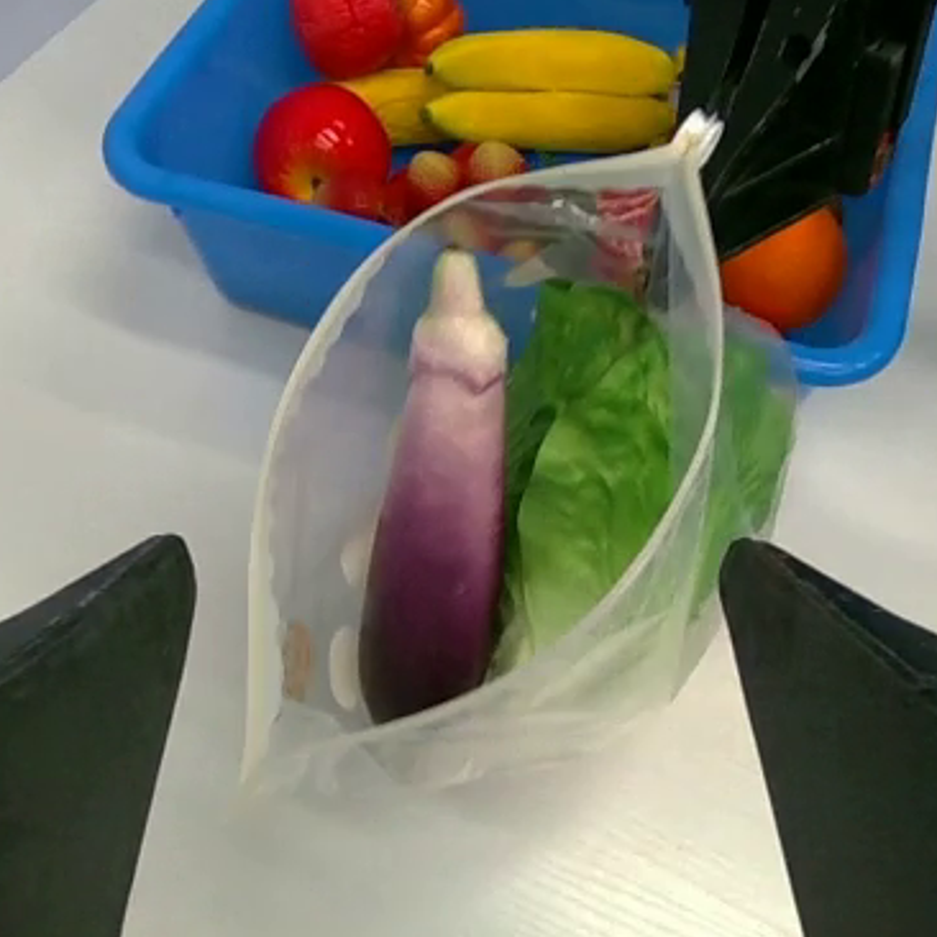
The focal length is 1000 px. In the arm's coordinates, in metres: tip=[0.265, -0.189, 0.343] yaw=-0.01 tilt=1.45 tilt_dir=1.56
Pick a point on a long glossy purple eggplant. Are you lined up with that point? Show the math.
Long glossy purple eggplant: at (436, 510)
Going straight down, the gripper lands at: (462, 912)
Error right in the image ≈ -0.009 m
Error up in the image ≈ 0.080 m
Image right, in the arm's axes = (cos(yaw), sin(yaw)) = (cos(-0.01), sin(-0.01)) = (1.000, -0.010)
Image up, in the arm's axes = (-sin(yaw), cos(yaw)) = (0.010, 1.000)
Move = error right * image right + error up * image up = -0.009 * (1.000, -0.010) + 0.080 * (0.010, 1.000) = (-0.008, 0.080) m
Goal = tip + move = (0.265, -0.189) + (-0.008, 0.080) = (0.257, -0.109) m
Distance to move = sqrt((-0.008)^2 + 0.080^2) = 0.080 m
Lined up (within 0.02 m)? 0.080 >= 0.02, so no
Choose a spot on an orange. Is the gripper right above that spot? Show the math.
Orange: at (782, 275)
Going straight down, the gripper lands at: (462, 912)
Error right in the image ≈ 0.159 m
Error up in the image ≈ 0.287 m
Image right, in the arm's axes = (cos(yaw), sin(yaw)) = (cos(-0.01), sin(-0.01)) = (1.000, -0.010)
Image up, in the arm's axes = (-sin(yaw), cos(yaw)) = (0.010, 1.000)
Move = error right * image right + error up * image up = 0.159 * (1.000, -0.010) + 0.287 * (0.010, 1.000) = (0.162, 0.285) m
Goal = tip + move = (0.265, -0.189) + (0.162, 0.285) = (0.427, 0.096) m
Distance to move = sqrt(0.162^2 + 0.285^2) = 0.328 m
Lined up (within 0.02 m)? 0.328 >= 0.02, so no
